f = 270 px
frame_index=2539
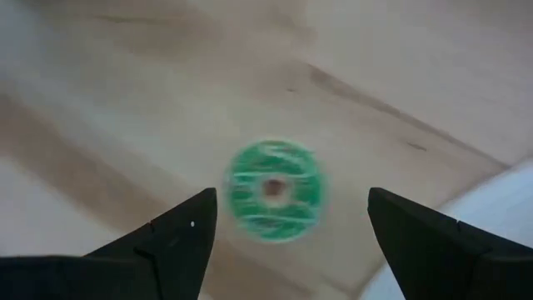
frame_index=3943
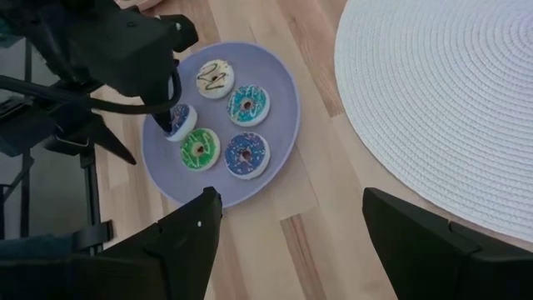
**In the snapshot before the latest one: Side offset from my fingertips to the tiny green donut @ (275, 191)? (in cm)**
0.7 centimeters left

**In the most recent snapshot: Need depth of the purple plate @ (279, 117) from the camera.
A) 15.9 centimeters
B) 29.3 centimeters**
B

